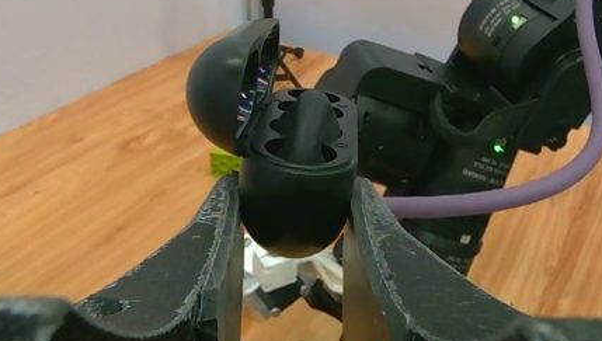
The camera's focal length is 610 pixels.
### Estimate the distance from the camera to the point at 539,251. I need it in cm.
58.2

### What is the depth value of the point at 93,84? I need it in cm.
84.8

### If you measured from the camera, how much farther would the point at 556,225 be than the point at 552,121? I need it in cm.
31.5

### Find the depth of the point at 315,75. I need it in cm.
90.0

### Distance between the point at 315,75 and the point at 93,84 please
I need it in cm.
31.9

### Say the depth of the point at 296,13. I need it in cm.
102.3

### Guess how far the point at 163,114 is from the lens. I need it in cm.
79.8

